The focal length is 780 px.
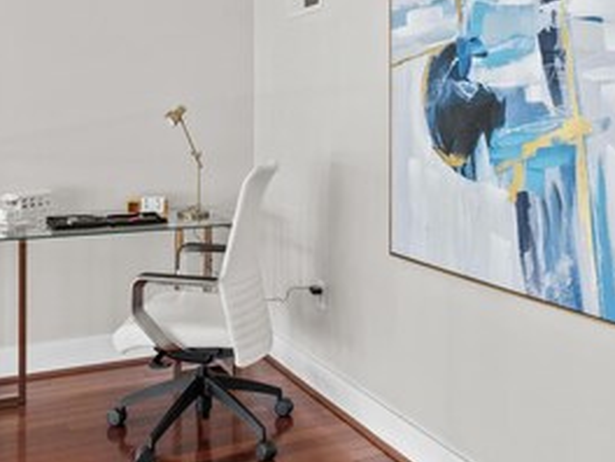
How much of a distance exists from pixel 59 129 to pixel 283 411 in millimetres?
1721

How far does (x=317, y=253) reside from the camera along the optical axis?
3.47 meters

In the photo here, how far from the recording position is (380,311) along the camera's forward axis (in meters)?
3.00

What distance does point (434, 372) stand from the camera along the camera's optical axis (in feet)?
8.81

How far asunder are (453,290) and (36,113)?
224cm

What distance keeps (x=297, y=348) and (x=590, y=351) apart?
185 centimetres

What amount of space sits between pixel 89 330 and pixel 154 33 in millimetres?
1518

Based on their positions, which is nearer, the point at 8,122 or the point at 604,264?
the point at 604,264

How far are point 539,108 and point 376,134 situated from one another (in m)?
0.94

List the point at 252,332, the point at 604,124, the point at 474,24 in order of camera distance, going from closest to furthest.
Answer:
the point at 604,124, the point at 474,24, the point at 252,332

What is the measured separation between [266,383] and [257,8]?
6.26 ft

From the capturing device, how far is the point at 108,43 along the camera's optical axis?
3775 millimetres

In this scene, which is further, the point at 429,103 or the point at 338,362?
the point at 338,362

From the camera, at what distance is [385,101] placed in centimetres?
284

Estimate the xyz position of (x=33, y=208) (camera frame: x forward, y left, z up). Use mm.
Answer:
(3462, 1227, 105)

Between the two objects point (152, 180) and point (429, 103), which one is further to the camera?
point (152, 180)

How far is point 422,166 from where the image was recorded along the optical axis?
103 inches

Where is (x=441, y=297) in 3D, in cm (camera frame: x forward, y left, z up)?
(262, -44, -21)

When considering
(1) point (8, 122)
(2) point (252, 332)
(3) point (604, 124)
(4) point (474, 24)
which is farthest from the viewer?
(1) point (8, 122)

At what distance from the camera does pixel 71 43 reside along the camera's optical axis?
12.2ft

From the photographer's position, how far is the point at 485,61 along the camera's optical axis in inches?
88.7

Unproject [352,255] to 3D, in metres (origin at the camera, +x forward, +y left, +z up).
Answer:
(3.17, -0.18, -0.09)

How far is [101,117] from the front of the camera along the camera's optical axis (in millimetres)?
3809
